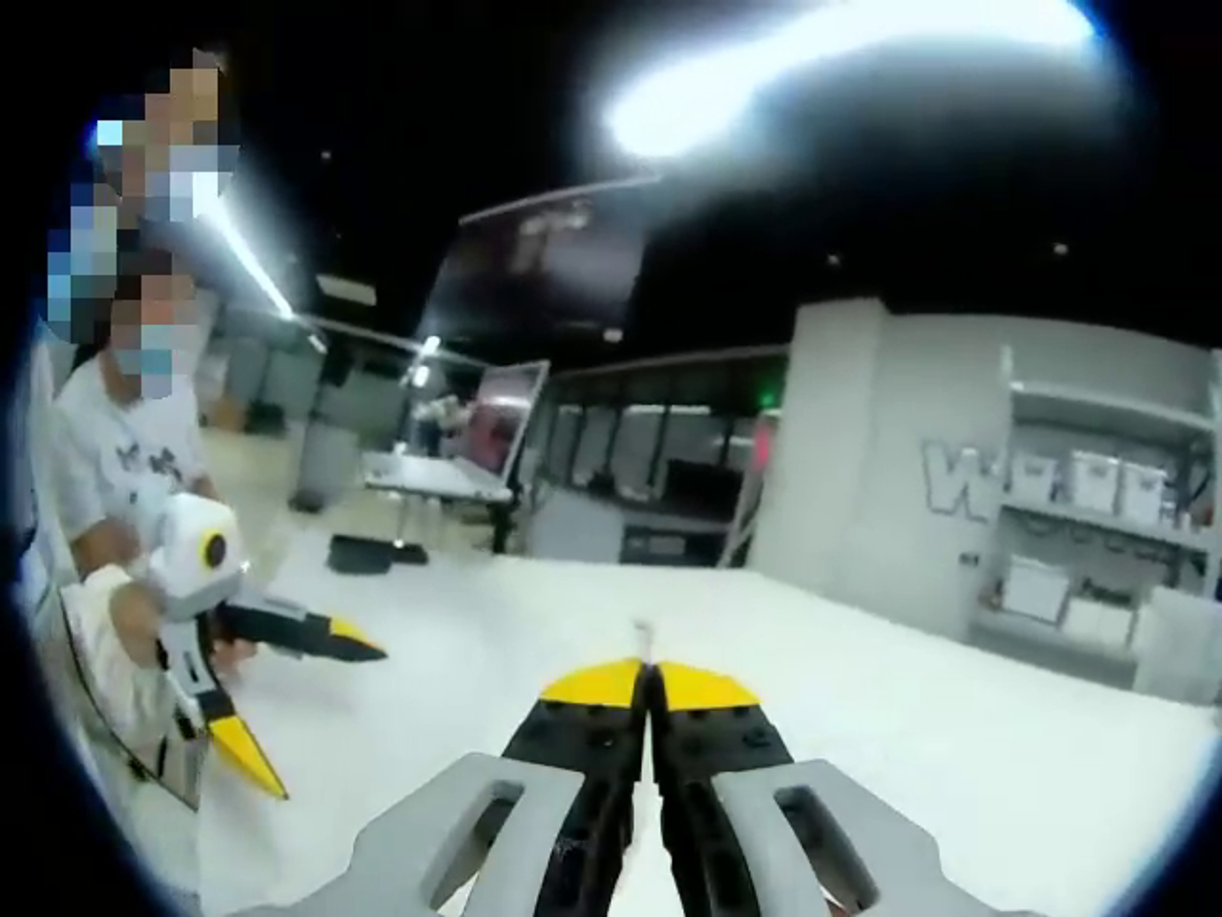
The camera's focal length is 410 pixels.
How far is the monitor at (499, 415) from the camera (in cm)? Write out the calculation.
Physical size: about 21.7 cm
Edges: (481, 466), (518, 365)
Size in the image = sqrt((518 - 481)^2 + (466 - 365)^2) = 108 px
Distance = focal length * physical size / size in the image = 410 * 21.7 / 108 = 82.4 cm
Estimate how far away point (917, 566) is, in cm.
204.9
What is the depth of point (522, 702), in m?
0.31
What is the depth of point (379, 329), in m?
3.42
